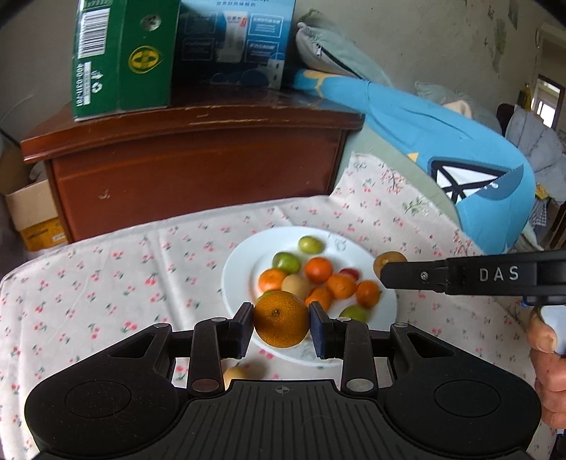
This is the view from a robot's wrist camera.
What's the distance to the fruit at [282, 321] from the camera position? 13.5 cm.
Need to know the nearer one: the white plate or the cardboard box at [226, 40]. The white plate.
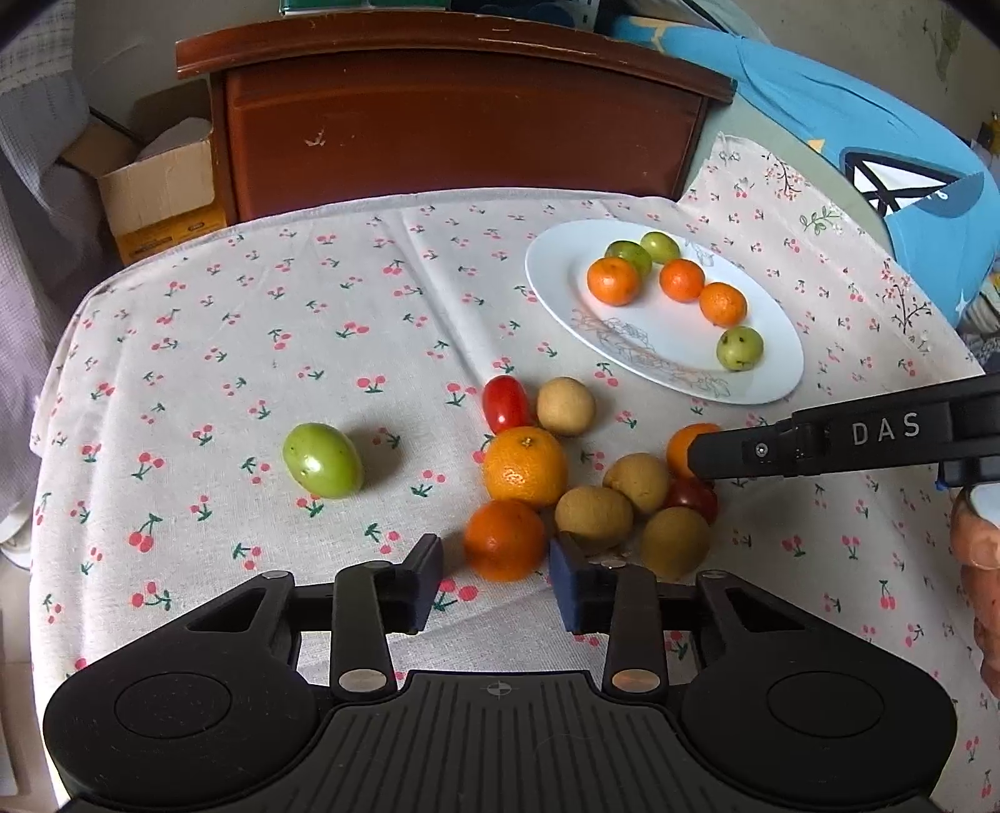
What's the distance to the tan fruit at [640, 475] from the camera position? 17.8 cm.
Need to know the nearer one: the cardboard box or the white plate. The white plate.
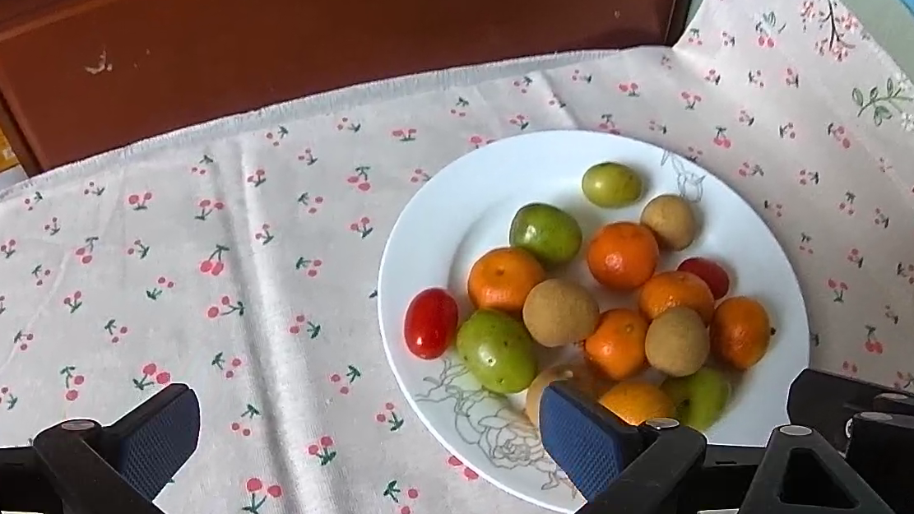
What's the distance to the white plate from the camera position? 29.5 cm.
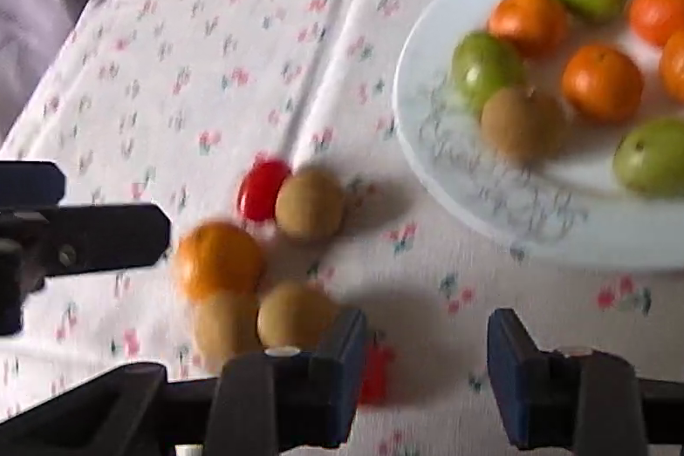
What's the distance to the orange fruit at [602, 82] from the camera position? 22.6 cm.
